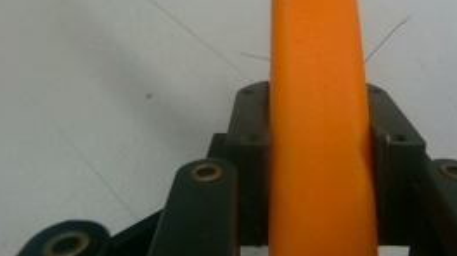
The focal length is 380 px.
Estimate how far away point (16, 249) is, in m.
0.160
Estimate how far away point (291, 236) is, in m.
0.074
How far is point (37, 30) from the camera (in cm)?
22.7
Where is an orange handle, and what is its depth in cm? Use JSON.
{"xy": [322, 236], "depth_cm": 7.3}
